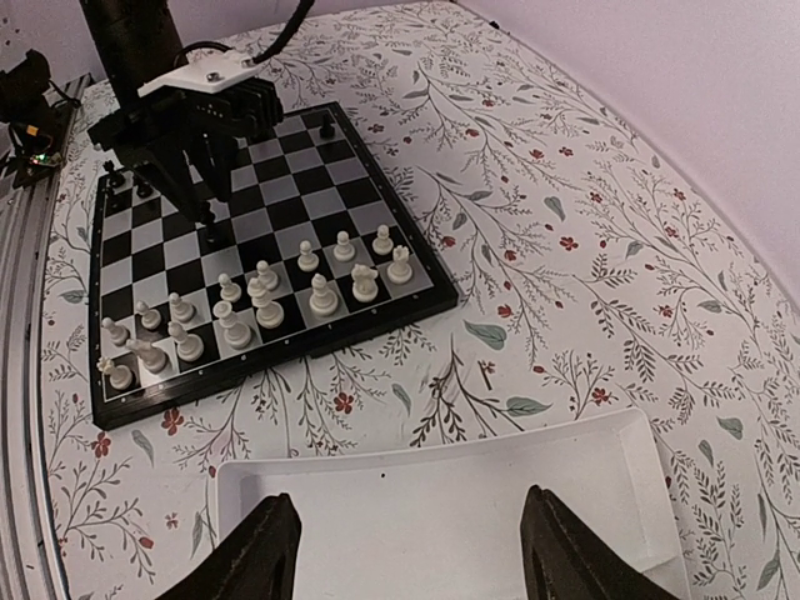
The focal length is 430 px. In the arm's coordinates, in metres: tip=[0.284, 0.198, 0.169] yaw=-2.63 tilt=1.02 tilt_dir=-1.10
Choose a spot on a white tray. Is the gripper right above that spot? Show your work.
White tray: at (409, 524)
Where the gripper would land: (393, 534)
Error right in the image: about 0.010 m
Error up in the image: about 0.006 m
Image right, in the arm's axes = (cos(yaw), sin(yaw)) = (cos(-2.63), sin(-2.63)) = (-0.872, -0.490)
Image up, in the arm's axes = (-sin(yaw), cos(yaw)) = (0.490, -0.872)
Move = error right * image right + error up * image up = 0.010 * (-0.872, -0.490) + 0.006 * (0.490, -0.872) = (-0.006, -0.010) m
New position = tip + move = (0.284, 0.198) + (-0.006, -0.010) = (0.278, 0.188) m
Distance to move = sqrt((-0.006)^2 + (-0.010)^2) = 0.012 m
Lined up (within 0.02 m)? 0.012 < 0.02, so yes
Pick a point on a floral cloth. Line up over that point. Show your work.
Floral cloth: at (615, 296)
Where the gripper would land: (393, 534)
Error right in the image: about 0.189 m
Error up in the image: about 0.169 m
Image right, in the arm's axes = (cos(yaw), sin(yaw)) = (cos(-2.63), sin(-2.63)) = (-0.872, -0.490)
Image up, in the arm's axes = (-sin(yaw), cos(yaw)) = (0.490, -0.872)
Move = error right * image right + error up * image up = 0.189 * (-0.872, -0.490) + 0.169 * (0.490, -0.872) = (-0.082, -0.240) m
New position = tip + move = (0.284, 0.198) + (-0.082, -0.240) = (0.202, -0.042) m
Distance to move = sqrt((-0.082)^2 + (-0.240)^2) = 0.254 m
Lined up before the move (within 0.02 m)? 0.254 >= 0.02, so no
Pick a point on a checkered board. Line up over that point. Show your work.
Checkered board: at (304, 186)
Where the gripper would land: (393, 534)
Error right in the image: about -0.076 m
Error up in the image: about 0.272 m
Image right, in the arm's axes = (cos(yaw), sin(yaw)) = (cos(-2.63), sin(-2.63)) = (-0.872, -0.490)
Image up, in the arm's axes = (-sin(yaw), cos(yaw)) = (0.490, -0.872)
Move = error right * image right + error up * image up = -0.076 * (-0.872, -0.490) + 0.272 * (0.490, -0.872) = (0.200, -0.200) m
New position = tip + move = (0.284, 0.198) + (0.200, -0.200) = (0.484, -0.002) m
Distance to move = sqrt(0.200^2 + (-0.200)^2) = 0.283 m
Lined up before the move (within 0.02 m)? 0.283 >= 0.02, so no
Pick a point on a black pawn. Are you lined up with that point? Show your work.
Black pawn: at (326, 131)
Where the gripper would land: (393, 534)
Error right in the image: about -0.063 m
Error up in the image: about 0.351 m
Image right, in the arm's axes = (cos(yaw), sin(yaw)) = (cos(-2.63), sin(-2.63)) = (-0.872, -0.490)
Image up, in the arm's axes = (-sin(yaw), cos(yaw)) = (0.490, -0.872)
Move = error right * image right + error up * image up = -0.063 * (-0.872, -0.490) + 0.351 * (0.490, -0.872) = (0.227, -0.275) m
New position = tip + move = (0.284, 0.198) + (0.227, -0.275) = (0.511, -0.077) m
Distance to move = sqrt(0.227^2 + (-0.275)^2) = 0.357 m
Lined up (within 0.02 m)? 0.357 >= 0.02, so no
